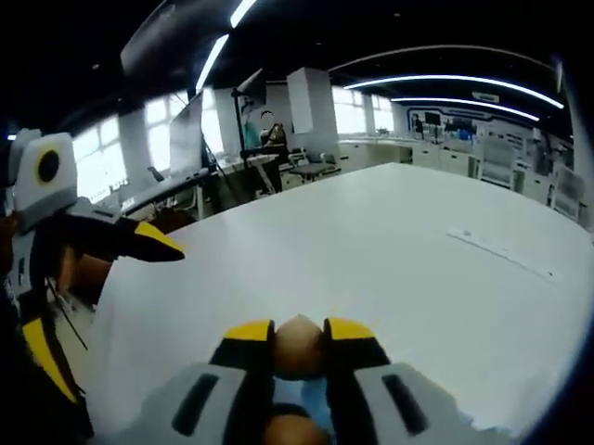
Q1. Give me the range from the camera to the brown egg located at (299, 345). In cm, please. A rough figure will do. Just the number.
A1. 9

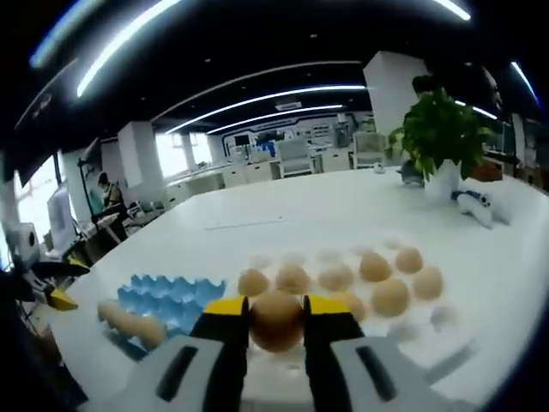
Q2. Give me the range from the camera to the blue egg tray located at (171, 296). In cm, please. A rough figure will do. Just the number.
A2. 21

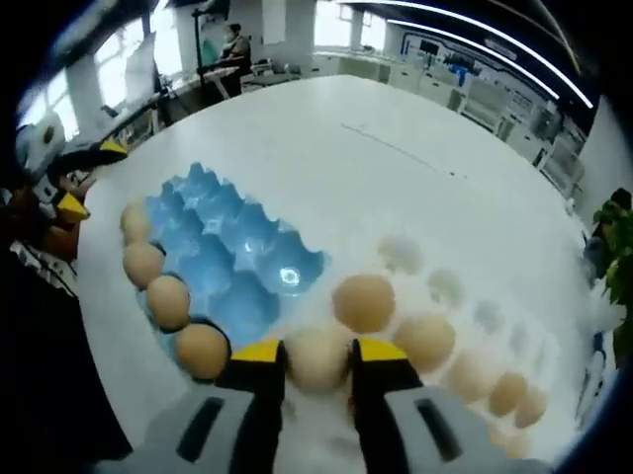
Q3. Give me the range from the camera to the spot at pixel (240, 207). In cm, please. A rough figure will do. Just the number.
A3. 20

